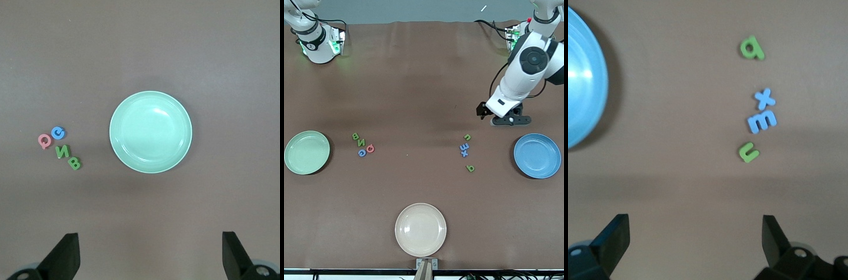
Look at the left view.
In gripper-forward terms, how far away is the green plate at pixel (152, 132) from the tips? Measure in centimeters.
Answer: around 44.6 centimeters
